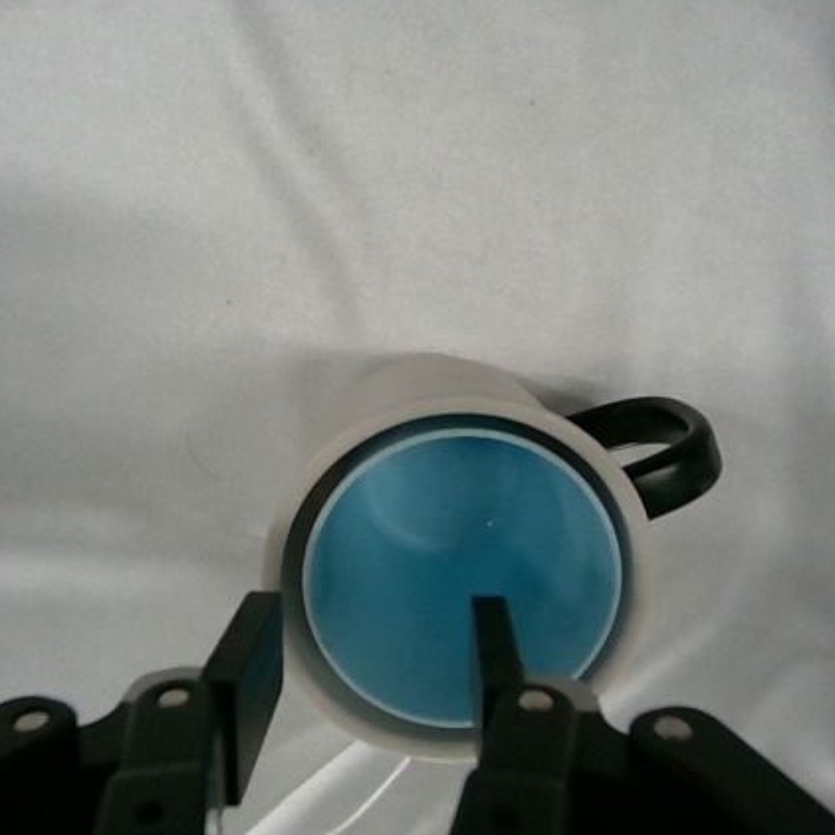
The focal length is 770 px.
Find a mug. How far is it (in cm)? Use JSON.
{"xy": [449, 492], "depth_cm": 25.5}
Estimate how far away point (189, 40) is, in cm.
23.8
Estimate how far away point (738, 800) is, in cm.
9.3
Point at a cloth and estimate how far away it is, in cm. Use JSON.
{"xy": [149, 159], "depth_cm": 24.4}
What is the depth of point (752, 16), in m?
0.24
